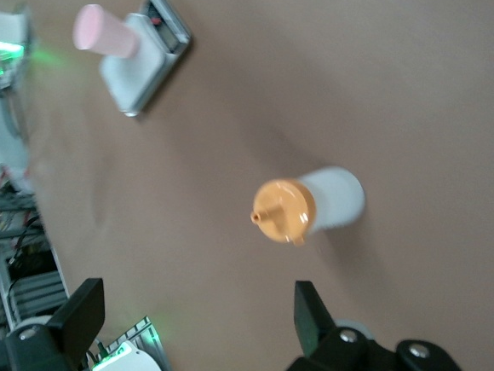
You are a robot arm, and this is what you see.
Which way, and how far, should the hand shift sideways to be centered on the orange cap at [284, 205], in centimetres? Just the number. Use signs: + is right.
+6.4
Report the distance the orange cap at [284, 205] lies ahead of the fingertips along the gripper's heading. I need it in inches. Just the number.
4.8
